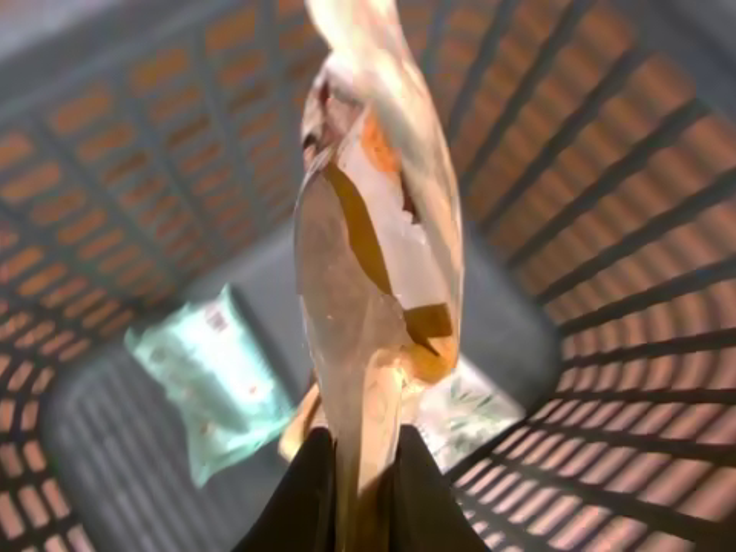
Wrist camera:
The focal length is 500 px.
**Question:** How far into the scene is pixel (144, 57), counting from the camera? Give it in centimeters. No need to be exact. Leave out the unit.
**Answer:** 20

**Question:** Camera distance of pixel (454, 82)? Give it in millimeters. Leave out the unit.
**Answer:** 322

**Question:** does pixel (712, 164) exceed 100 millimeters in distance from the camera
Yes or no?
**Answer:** Yes.

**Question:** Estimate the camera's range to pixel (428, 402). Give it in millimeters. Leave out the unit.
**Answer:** 347

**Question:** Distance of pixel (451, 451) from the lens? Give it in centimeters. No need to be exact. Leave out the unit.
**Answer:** 34

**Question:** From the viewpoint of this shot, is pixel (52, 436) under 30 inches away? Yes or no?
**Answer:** Yes.

